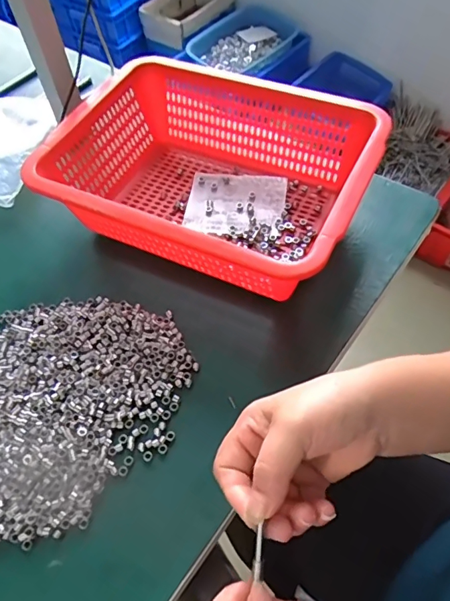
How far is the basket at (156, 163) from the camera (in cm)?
48.0
